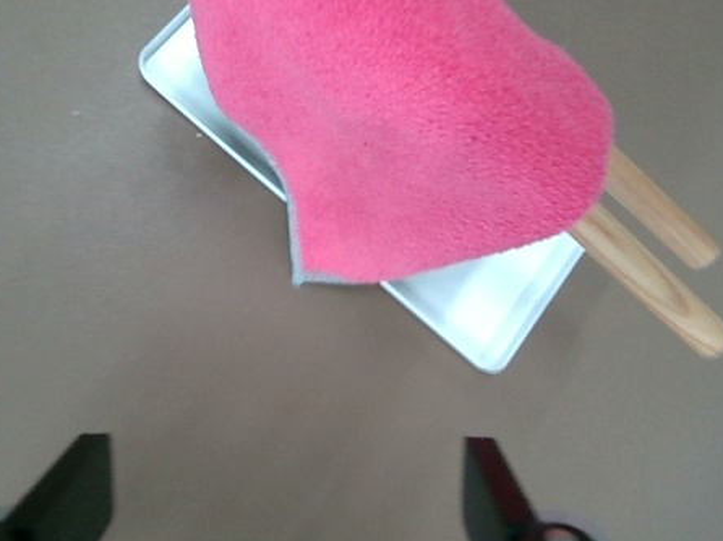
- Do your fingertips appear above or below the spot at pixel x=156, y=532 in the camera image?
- Above
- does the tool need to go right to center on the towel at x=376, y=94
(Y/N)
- Y
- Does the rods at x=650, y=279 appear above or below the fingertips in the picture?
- Above
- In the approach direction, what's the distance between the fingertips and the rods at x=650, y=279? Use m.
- About 0.048 m
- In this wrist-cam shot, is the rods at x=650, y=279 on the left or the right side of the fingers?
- Right
